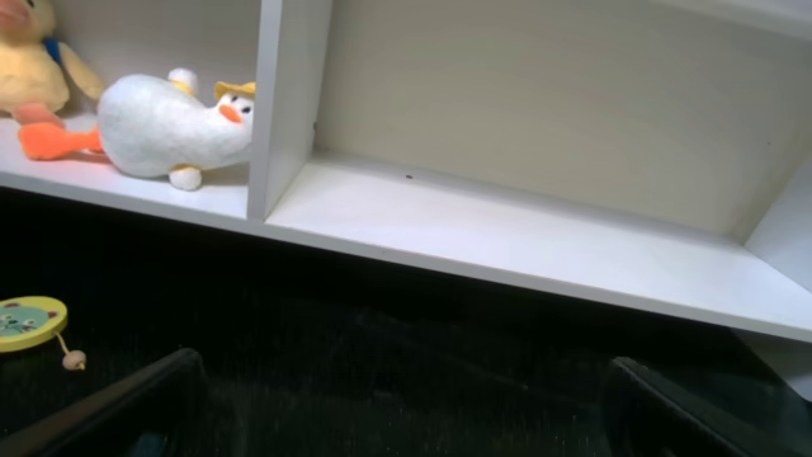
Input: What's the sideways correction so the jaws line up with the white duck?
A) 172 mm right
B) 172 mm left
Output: B
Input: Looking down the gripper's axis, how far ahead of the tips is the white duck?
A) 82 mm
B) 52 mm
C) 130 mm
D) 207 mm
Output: D
